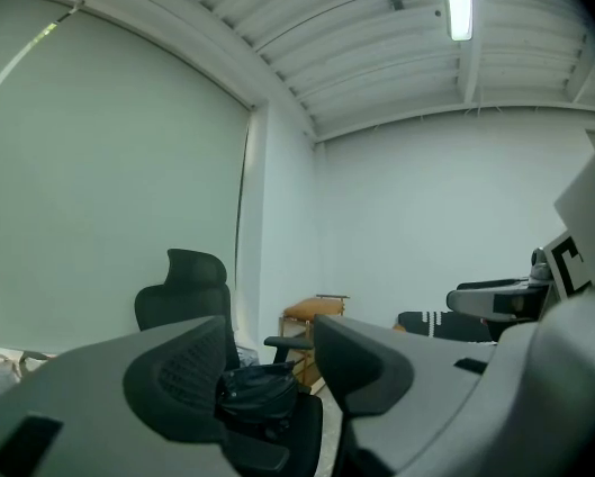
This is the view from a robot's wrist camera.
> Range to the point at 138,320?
It's roughly 36 cm from the lens.
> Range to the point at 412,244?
Depth: 169 cm.
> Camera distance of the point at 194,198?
About 95 cm from the camera.
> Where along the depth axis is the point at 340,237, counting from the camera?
204 cm from the camera.
